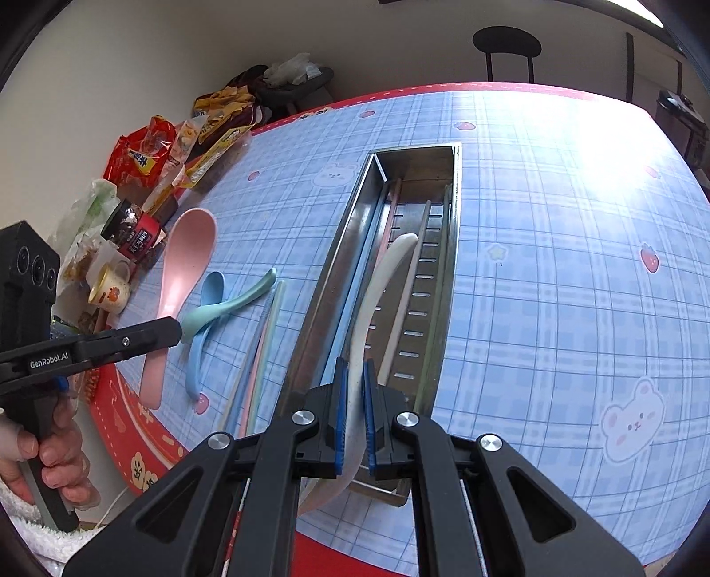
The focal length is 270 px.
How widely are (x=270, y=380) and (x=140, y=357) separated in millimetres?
291

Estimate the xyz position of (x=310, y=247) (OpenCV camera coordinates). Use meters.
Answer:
(-0.044, -0.050, 0.280)

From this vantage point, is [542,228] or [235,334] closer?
[542,228]

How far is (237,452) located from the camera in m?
0.07

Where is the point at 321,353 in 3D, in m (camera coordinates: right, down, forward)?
(-0.023, 0.043, 0.197)

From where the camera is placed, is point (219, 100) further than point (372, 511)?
Yes

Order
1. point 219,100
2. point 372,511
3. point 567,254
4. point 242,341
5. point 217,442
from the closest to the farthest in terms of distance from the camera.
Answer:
point 217,442 → point 372,511 → point 567,254 → point 242,341 → point 219,100

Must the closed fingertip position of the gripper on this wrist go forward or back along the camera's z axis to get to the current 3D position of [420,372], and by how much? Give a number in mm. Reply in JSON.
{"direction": "forward", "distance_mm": 50}

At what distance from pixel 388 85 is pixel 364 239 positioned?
44.34 inches

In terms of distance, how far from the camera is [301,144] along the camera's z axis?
415 mm

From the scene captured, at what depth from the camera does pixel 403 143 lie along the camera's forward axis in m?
0.31

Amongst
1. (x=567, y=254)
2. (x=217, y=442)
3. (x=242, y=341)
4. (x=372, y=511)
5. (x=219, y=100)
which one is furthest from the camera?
(x=219, y=100)

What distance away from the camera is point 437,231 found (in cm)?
22.8

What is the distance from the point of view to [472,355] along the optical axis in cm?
17.1

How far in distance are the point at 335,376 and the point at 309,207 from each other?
255 millimetres

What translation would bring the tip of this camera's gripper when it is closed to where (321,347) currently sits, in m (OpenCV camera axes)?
(-0.024, 0.002, 0.067)

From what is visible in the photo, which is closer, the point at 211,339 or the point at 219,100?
the point at 211,339

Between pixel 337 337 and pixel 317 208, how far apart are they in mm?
168

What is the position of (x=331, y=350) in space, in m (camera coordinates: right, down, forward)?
(-0.017, 0.042, 0.206)

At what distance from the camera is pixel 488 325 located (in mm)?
176

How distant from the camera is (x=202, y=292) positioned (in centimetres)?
29.2

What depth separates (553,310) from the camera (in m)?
0.16

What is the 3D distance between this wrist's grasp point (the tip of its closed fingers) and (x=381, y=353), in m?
0.07

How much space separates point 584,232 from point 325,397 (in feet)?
0.79

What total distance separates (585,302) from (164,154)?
3.306 ft

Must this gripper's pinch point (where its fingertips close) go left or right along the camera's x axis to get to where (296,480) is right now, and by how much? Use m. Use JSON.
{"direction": "left", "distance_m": 0.017}

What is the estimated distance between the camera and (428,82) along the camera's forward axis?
0.87 metres
